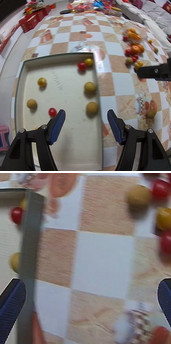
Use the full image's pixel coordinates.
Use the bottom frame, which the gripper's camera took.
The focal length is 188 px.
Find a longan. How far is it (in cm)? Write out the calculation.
Location: (139, 196)
Endpoints: (134, 186), (142, 209)
Size in the image = √((142 − 134)² + (209 − 186)²) = 24 px
Real size ≈ 2.3 cm
Distance from the camera = focal length × real size / size in the image = 188 × 2.3 / 24 = 18.0 cm
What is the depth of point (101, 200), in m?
0.205
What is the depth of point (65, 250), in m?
0.213
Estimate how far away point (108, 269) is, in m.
0.193
